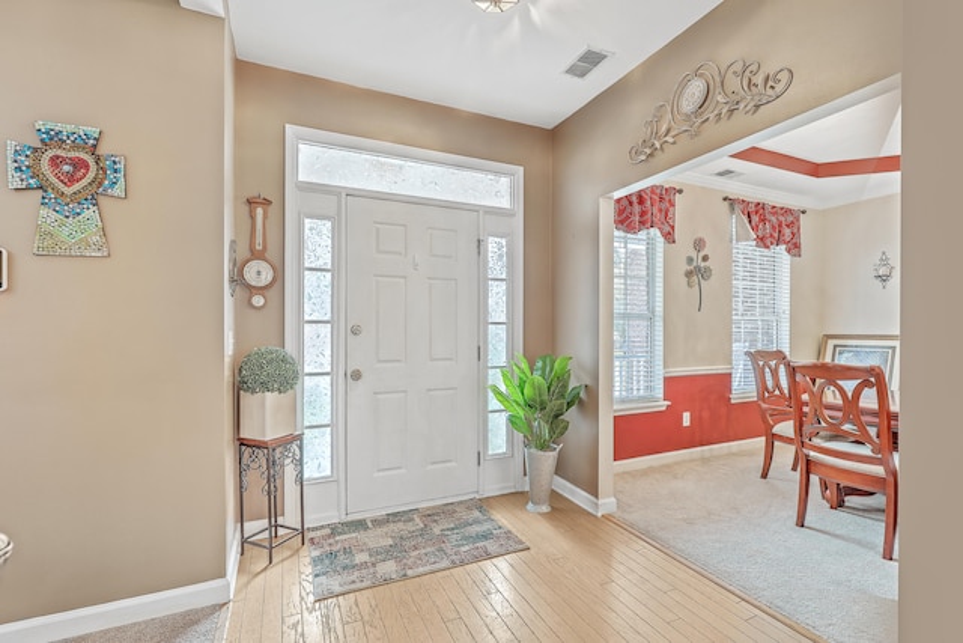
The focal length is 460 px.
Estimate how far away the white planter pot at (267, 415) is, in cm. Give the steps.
Edges: (239, 415), (295, 415)
True span ≈ 29.9 cm
Apparent span = 295 - 239 = 56 px
Distance from the camera = focal length × true span / apparent span = 460 × 29.9 / 56 = 245.6 cm
